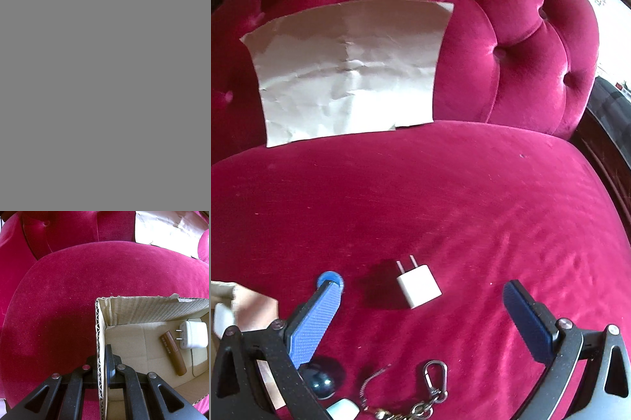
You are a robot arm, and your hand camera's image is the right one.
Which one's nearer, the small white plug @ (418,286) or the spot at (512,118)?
small white plug @ (418,286)
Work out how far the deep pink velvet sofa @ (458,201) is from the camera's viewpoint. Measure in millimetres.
231
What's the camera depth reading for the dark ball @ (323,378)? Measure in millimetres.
97
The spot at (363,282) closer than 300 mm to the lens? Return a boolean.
True
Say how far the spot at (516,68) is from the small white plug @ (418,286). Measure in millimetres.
400
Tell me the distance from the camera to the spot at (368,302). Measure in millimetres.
167
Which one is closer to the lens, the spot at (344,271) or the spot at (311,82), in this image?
spot at (344,271)
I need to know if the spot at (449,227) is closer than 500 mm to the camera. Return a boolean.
True
